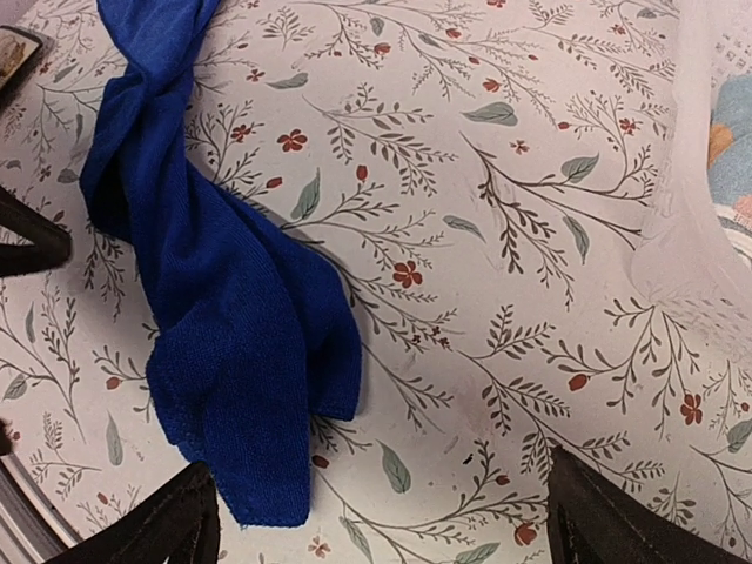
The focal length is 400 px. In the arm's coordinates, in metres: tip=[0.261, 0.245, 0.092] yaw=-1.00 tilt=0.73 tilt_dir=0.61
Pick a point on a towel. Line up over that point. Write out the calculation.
Towel: pixel (256, 351)
Going straight down, the gripper lands at: (390, 444)
Gap right in the picture ≈ -0.049 m
Gap up in the picture ≈ 0.040 m
Picture right, in the arm's axes = (cos(yaw), sin(yaw)) = (cos(-1.00), sin(-1.00)) = (0.540, -0.841)
Picture up, in the arm's axes = (-sin(yaw), cos(yaw)) = (0.841, 0.540)
Move = gap right · picture right + gap up · picture up = -0.049 · (0.540, -0.841) + 0.040 · (0.841, 0.540) = (0.007, 0.063) m
Target = tip + move = (0.261, 0.245) + (0.007, 0.063) = (0.268, 0.308) m
Distance to move = √(0.007² + 0.063²) = 0.063 m
Lined up before moving (within 0.02 m)? 0.063 ≥ 0.02, so no
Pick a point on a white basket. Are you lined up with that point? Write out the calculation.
White basket: pixel (687, 267)
Going straight down, the gripper lands at: (390, 444)
Gap right in the picture ≈ 0.120 m
Gap up in the picture ≈ 0.061 m
Picture right, in the arm's axes = (cos(yaw), sin(yaw)) = (cos(-1.00), sin(-1.00)) = (0.540, -0.841)
Picture up, in the arm's axes = (-sin(yaw), cos(yaw)) = (0.841, 0.540)
Move = gap right · picture right + gap up · picture up = 0.120 · (0.540, -0.841) + 0.061 · (0.841, 0.540) = (0.116, -0.068) m
Target = tip + move = (0.261, 0.245) + (0.116, -0.068) = (0.377, 0.177) m
Distance to move = √(0.116² + (-0.068)²) = 0.134 m
Lined up (within 0.02 m)? 0.134 ≥ 0.02, so no
